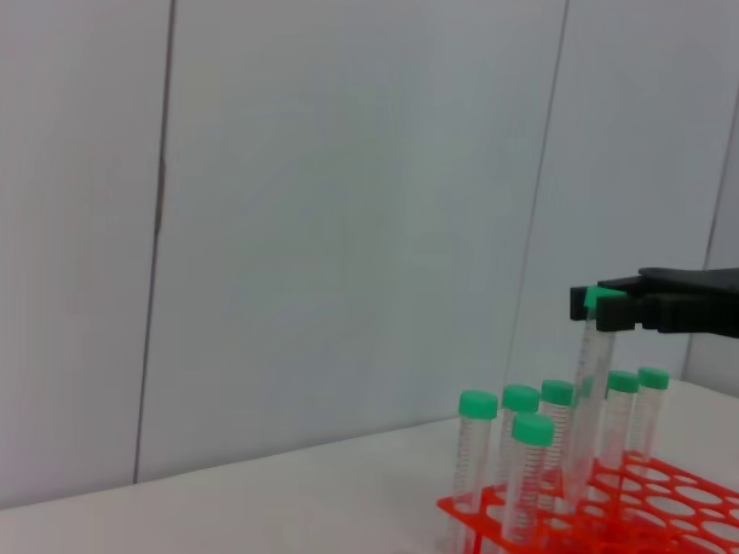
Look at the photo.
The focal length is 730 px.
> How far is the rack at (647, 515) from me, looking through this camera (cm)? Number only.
47.5
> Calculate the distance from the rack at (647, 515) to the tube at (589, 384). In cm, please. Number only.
11.2
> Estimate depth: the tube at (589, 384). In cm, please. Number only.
43.2
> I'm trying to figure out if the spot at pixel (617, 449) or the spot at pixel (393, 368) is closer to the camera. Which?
spot at pixel (617, 449)
